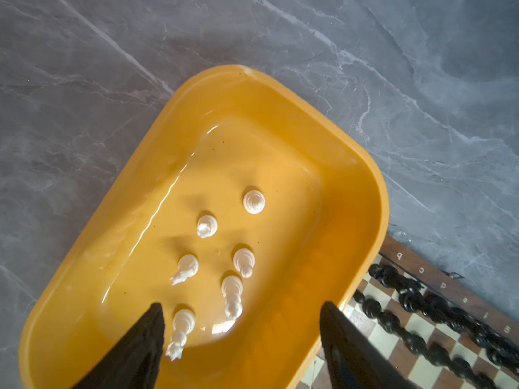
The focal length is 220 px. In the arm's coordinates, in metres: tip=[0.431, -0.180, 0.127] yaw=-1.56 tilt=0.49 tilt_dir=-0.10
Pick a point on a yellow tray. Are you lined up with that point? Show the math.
Yellow tray: pixel (276, 88)
Going straight down, the gripper lands at: (234, 254)
Error right in the picture ≈ 0.026 m
Error up in the picture ≈ 0.114 m
Picture right, in the arm's axes = (cos(yaw), sin(yaw)) = (cos(-1.56), sin(-1.56)) = (0.011, -1.000)
Picture up, in the arm's axes = (-sin(yaw), cos(yaw)) = (1.000, 0.011)
Move = error right × picture right + error up × picture up = 0.026 × (0.011, -1.000) + 0.114 × (1.000, 0.011) = (0.114, -0.025) m
New position = tip + move = (0.431, -0.180) + (0.114, -0.025) = (0.545, -0.205) m
Distance to move = √(0.114² + (-0.025)²) = 0.117 m
Lined up (within 0.02 m)? 0.117 ≥ 0.02, so no
